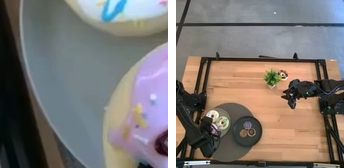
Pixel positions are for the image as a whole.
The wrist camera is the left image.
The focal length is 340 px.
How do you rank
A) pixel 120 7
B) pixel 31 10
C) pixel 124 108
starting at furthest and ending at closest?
pixel 31 10, pixel 120 7, pixel 124 108

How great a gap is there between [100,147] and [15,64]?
0.071 meters

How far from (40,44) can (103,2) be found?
0.046 metres

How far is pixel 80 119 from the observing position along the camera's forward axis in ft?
0.589

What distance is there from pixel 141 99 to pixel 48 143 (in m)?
0.114

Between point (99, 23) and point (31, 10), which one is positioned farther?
point (31, 10)

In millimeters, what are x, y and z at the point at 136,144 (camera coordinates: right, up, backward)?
(16, -18, -98)

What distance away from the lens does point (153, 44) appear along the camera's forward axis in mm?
175

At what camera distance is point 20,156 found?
0.642 feet

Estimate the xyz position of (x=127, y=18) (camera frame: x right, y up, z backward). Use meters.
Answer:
(0.020, 0.030, -0.157)

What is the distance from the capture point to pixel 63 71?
0.611 ft

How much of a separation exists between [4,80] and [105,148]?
0.323 ft

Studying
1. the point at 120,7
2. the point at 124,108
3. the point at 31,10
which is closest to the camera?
the point at 124,108

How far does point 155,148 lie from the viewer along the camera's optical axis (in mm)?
95

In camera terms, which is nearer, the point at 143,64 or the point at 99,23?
the point at 143,64

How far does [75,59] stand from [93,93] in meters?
0.021

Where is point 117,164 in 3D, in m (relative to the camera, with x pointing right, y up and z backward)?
(0.011, -0.026, -0.108)

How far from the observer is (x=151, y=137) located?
0.096 meters

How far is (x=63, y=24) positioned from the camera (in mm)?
188

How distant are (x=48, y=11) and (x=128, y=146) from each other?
0.359ft

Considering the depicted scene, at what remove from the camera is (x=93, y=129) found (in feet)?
0.584

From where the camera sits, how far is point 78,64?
18.6cm
